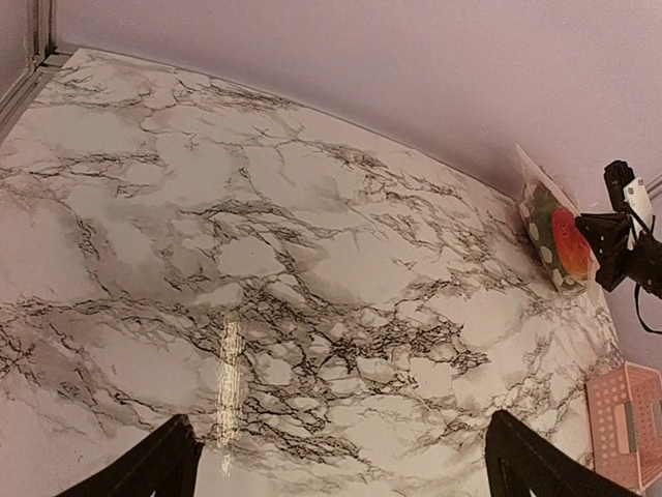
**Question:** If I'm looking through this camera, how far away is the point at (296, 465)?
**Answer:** Close to 22.3 centimeters.

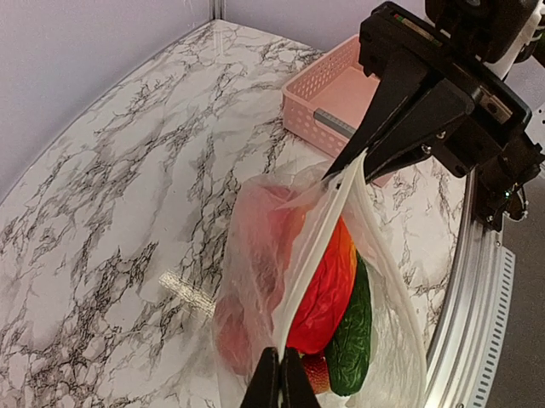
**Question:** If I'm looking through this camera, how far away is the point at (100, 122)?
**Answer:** Close to 44.6 centimeters.

